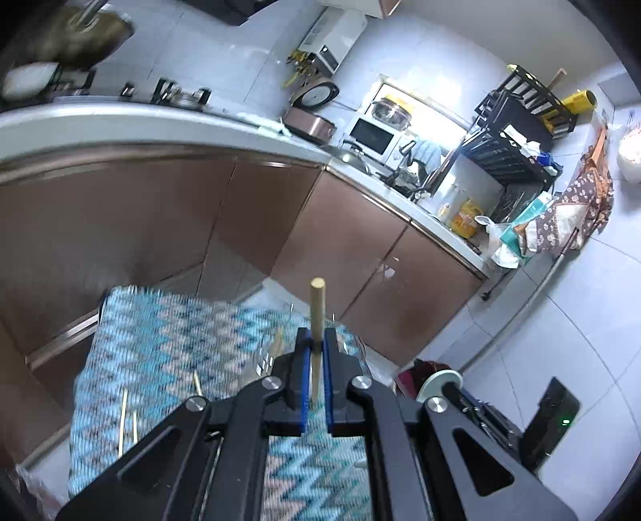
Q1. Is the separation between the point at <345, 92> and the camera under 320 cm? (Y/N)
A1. Y

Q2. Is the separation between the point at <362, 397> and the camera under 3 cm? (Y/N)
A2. N

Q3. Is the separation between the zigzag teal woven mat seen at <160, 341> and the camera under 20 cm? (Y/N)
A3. N

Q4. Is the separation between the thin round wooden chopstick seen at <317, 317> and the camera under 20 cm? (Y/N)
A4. Y

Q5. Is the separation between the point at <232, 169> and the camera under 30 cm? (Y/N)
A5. N

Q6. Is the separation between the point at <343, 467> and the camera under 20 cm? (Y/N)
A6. N

